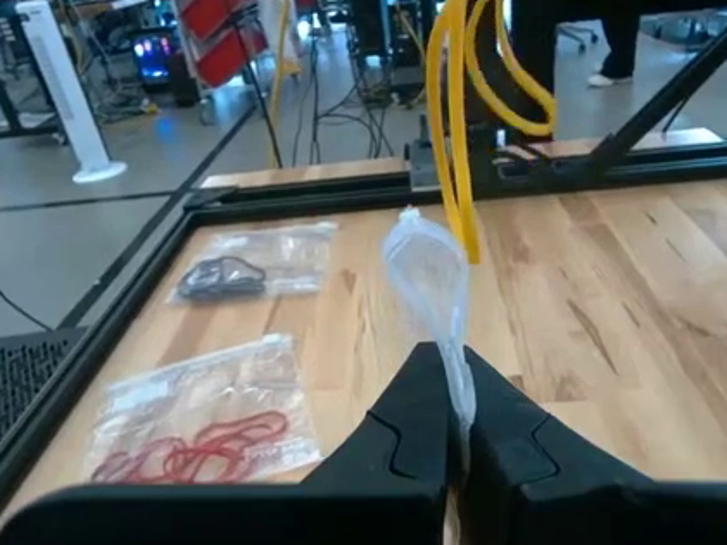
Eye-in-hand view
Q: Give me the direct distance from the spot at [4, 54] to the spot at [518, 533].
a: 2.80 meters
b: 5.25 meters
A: b
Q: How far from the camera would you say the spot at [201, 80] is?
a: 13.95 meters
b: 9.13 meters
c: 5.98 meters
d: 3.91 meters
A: d
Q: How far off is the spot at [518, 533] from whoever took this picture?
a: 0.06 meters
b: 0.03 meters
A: a
